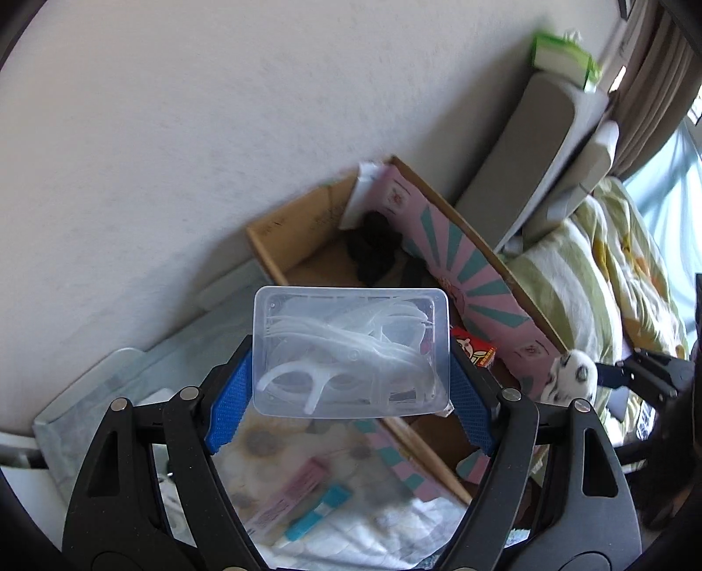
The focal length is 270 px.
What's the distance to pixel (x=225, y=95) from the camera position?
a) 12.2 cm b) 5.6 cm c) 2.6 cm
a
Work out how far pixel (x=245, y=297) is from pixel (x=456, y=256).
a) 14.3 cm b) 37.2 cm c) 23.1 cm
c
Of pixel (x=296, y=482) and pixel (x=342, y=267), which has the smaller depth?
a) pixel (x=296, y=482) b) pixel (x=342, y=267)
a
